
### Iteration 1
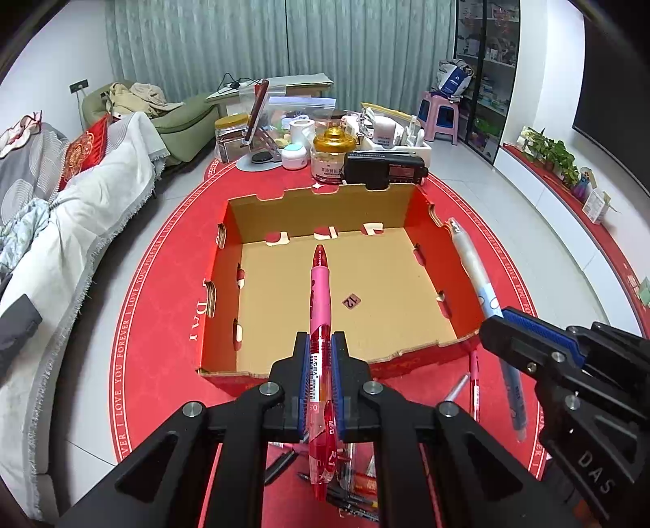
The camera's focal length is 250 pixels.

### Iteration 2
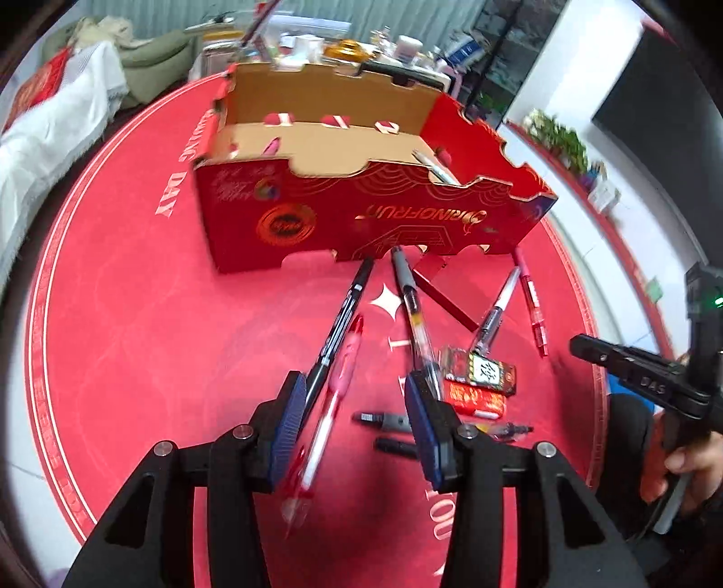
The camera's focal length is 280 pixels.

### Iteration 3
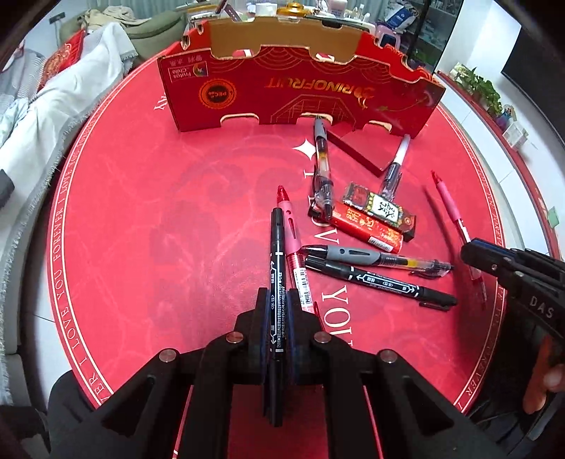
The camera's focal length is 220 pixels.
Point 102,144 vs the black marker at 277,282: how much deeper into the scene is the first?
Approximately 0.065 metres.
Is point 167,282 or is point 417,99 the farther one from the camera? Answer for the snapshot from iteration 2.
Point 417,99.
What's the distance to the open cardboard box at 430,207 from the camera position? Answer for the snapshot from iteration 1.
Approximately 0.311 metres.
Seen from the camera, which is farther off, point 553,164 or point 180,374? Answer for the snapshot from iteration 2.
Point 553,164.
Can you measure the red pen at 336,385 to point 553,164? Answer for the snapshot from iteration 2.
Approximately 1.805 metres.
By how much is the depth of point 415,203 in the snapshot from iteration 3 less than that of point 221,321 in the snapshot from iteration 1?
0.068 metres.
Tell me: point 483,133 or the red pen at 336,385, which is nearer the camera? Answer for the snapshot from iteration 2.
The red pen at 336,385.
